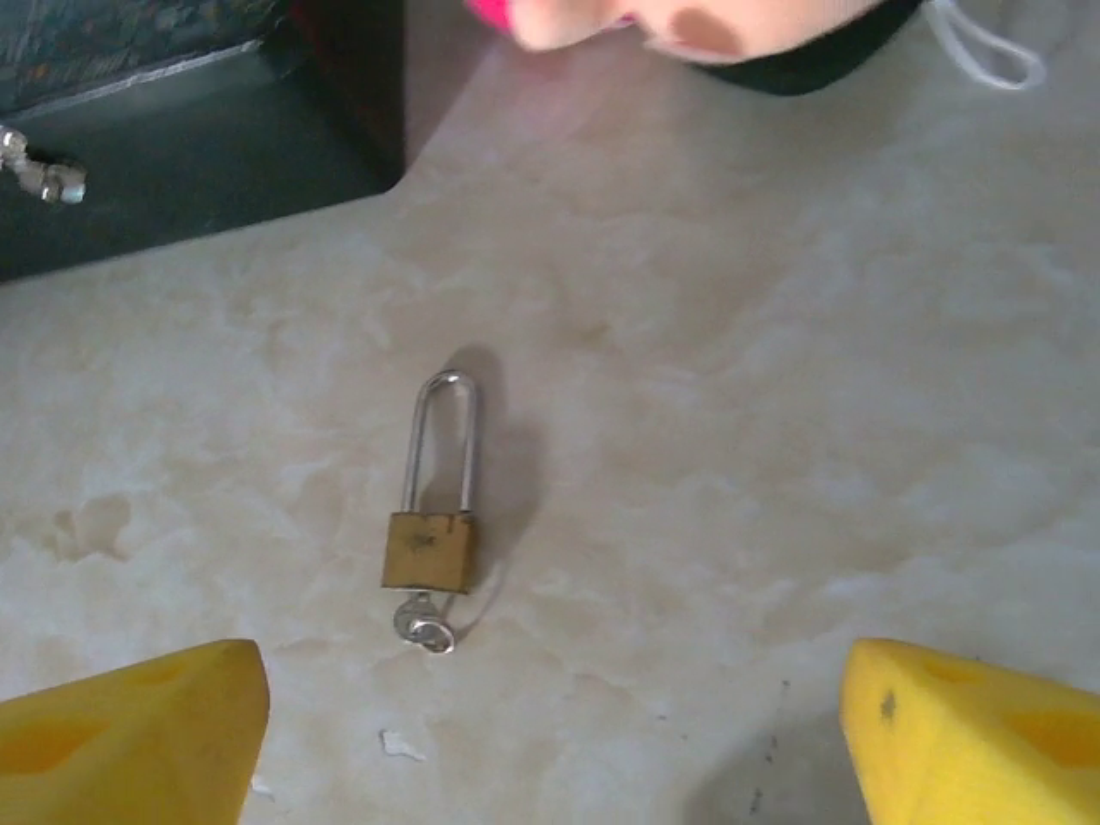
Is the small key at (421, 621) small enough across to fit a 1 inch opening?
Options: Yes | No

Yes

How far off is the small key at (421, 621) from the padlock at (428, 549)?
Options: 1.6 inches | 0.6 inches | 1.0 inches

1.0 inches

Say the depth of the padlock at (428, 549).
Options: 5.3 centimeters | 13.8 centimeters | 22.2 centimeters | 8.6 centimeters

22.2 centimeters

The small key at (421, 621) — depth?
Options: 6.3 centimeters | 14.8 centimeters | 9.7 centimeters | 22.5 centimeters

22.5 centimeters

